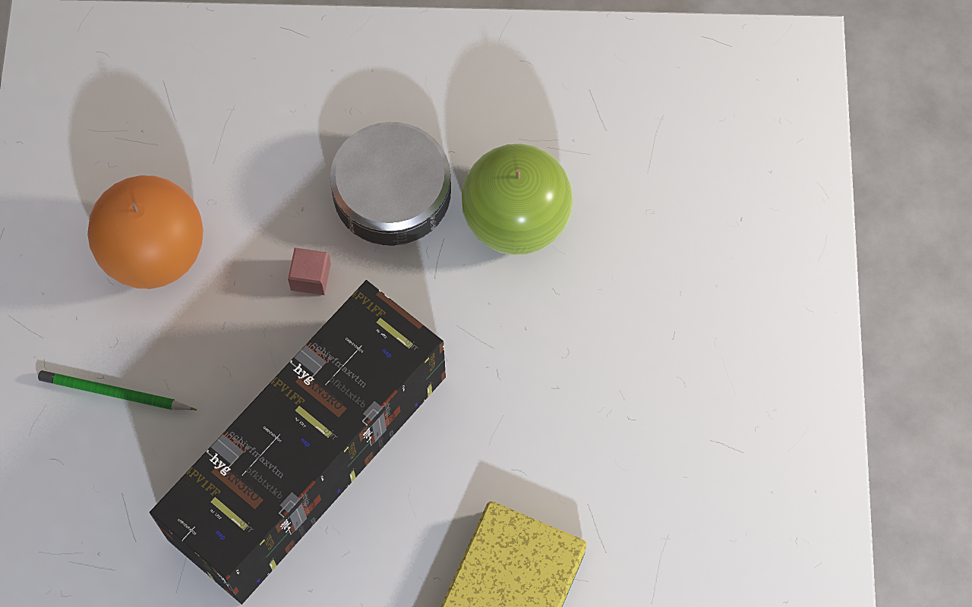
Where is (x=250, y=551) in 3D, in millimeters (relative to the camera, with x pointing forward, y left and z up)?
(1144, 148, -156)

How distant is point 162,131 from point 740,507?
0.498 meters

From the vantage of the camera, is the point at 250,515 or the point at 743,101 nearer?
the point at 250,515

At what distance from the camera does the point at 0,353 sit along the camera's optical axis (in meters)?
1.271

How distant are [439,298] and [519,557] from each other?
7.92 inches

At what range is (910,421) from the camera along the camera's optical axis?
2.030 m

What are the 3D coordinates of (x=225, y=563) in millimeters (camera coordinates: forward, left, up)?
(1141, 163, -163)

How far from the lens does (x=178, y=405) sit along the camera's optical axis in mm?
1251

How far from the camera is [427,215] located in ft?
4.183

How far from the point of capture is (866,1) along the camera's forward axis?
222.6 cm

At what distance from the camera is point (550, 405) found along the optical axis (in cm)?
125.8

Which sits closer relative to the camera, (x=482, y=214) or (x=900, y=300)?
(x=482, y=214)

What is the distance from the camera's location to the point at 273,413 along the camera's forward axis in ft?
3.860

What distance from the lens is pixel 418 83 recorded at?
1.349 metres

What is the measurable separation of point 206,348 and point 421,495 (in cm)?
18.5

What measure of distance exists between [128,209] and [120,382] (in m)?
0.123

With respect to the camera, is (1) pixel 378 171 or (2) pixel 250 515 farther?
(1) pixel 378 171
